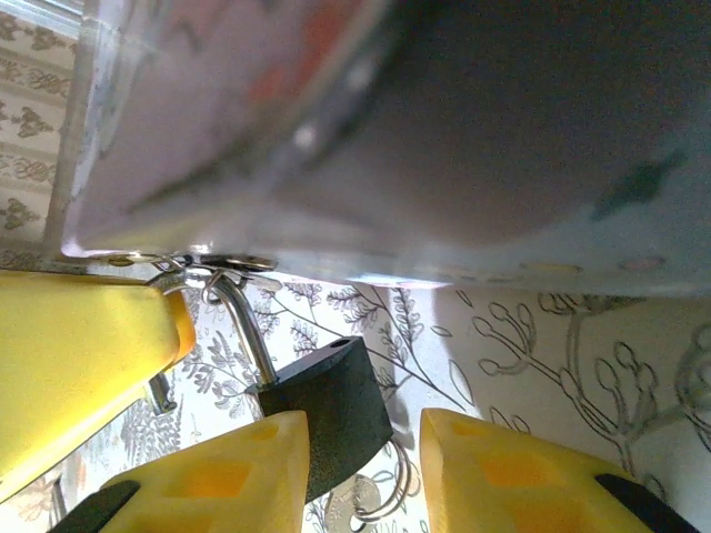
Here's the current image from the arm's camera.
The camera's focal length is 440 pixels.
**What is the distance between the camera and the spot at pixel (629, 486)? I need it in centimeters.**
Measured from the camera, the spot at pixel (629, 486) is 6.0 centimeters away.

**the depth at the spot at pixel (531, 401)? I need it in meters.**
Along the camera's viewing axis, the spot at pixel (531, 401) is 0.088 meters out.

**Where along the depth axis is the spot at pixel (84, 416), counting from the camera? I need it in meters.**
Seen from the camera, the spot at pixel (84, 416) lies at a depth of 0.073 meters.

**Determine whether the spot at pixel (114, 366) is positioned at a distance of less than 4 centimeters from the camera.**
No

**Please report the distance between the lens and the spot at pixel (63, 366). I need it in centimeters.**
In this image, the depth of the spot at pixel (63, 366) is roughly 7.3 centimeters.

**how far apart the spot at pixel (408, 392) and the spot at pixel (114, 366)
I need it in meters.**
The real-world distance between the spot at pixel (408, 392) and the spot at pixel (114, 366) is approximately 0.070 meters.

